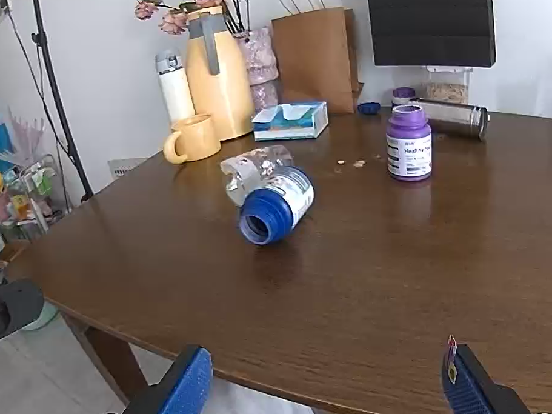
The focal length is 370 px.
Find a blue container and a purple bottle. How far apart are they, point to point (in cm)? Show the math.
Blue container: at (273, 210), depth ~ 41.7 cm
Purple bottle: at (408, 130), depth ~ 49.8 cm
Gap across the image ~ 21.2 cm
Depth gap = 49.8 - 41.7 = 8.1 cm
Total distance = sqrt(gap across the image**2 + depth gap**2) = sqrt(21.2**2 + 8.1**2) = 22.7 cm
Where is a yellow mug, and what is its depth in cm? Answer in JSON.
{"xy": [192, 138], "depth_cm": 71.3}
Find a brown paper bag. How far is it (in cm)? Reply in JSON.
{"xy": [314, 45], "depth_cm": 85.7}
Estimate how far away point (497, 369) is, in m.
0.263
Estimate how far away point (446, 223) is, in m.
0.441
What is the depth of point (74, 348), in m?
1.351
